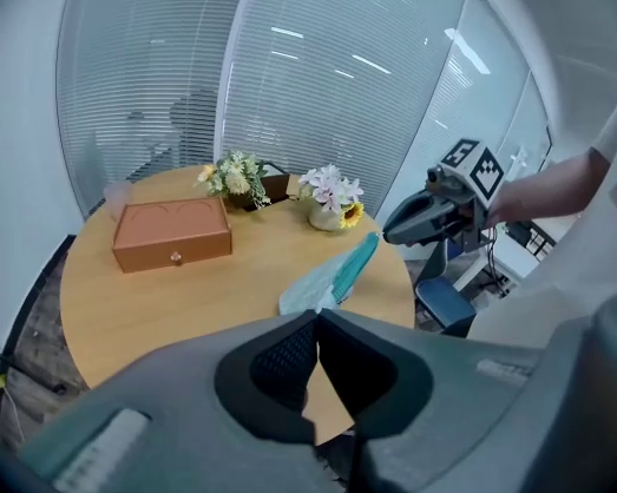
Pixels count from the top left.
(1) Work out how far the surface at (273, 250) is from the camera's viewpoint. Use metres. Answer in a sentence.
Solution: The surface at (273, 250) is at a depth of 0.465 metres.
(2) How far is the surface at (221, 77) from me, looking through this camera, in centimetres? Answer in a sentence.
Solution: The depth of the surface at (221, 77) is 55.2 centimetres.
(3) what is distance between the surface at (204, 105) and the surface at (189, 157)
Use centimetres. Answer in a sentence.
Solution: The Euclidean distance from the surface at (204, 105) to the surface at (189, 157) measures 29.2 centimetres.
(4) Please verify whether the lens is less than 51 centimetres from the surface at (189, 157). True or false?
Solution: false
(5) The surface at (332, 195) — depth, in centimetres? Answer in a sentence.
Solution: Measured from the camera, the surface at (332, 195) is 48.6 centimetres away.
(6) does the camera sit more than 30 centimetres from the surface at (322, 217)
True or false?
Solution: true
